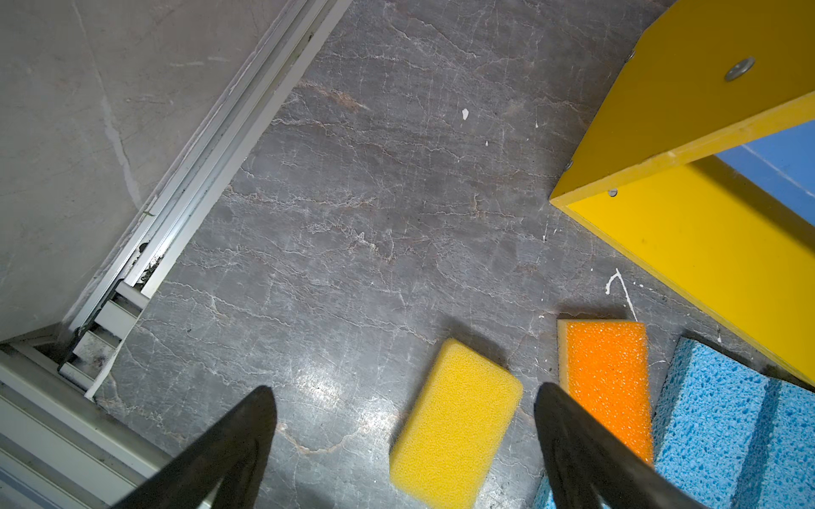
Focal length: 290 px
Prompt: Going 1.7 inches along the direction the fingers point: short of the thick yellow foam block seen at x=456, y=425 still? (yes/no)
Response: Yes

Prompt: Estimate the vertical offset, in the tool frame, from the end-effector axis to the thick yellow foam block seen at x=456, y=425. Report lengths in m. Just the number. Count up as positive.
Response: -0.141

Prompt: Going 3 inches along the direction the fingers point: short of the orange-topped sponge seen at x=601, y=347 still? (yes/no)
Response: Yes

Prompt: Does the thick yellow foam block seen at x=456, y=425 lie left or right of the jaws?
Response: right

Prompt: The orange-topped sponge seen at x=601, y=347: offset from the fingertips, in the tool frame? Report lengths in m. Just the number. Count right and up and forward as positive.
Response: (+0.169, -0.098, +0.118)

